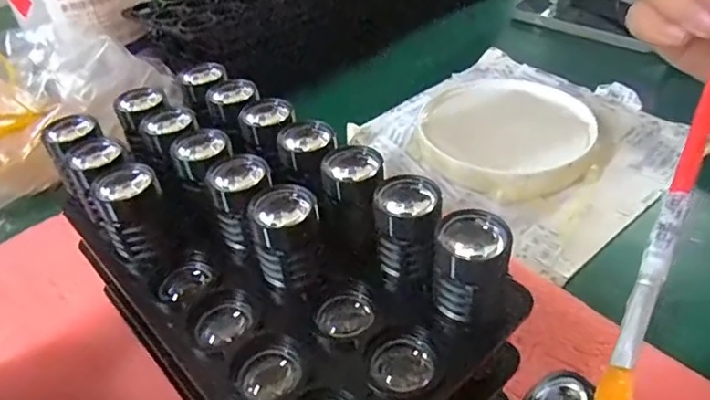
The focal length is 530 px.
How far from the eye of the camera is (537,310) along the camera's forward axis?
259 mm

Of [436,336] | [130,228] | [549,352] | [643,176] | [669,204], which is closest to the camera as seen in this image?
[669,204]

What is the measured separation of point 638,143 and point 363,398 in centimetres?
30.5

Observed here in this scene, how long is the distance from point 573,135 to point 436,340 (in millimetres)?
241

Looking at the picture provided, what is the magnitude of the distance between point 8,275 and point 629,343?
319 mm

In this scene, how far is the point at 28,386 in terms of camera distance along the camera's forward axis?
250 mm

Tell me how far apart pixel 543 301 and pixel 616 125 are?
0.195 meters

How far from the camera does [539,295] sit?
10.45 inches

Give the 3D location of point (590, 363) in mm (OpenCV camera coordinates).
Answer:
(105, 73, 237)

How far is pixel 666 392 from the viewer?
0.735 feet

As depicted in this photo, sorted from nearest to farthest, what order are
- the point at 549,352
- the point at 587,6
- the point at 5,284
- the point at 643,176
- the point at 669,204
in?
the point at 669,204, the point at 549,352, the point at 5,284, the point at 643,176, the point at 587,6

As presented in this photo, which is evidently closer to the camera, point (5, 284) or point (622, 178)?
point (5, 284)

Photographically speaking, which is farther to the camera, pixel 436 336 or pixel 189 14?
pixel 189 14

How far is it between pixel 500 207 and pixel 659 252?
203 mm

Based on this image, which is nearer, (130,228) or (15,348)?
(130,228)

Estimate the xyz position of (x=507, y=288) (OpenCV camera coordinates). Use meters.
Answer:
(0.051, 0.030, 0.179)

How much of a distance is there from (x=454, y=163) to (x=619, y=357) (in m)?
0.226

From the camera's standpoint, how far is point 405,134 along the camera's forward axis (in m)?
0.400

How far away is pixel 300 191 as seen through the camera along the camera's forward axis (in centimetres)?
18.4

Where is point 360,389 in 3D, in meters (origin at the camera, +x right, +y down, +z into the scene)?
(0.002, 0.058, 0.163)

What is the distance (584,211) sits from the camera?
32.7cm

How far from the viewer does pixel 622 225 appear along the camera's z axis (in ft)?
1.029

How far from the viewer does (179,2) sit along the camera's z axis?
0.426 metres
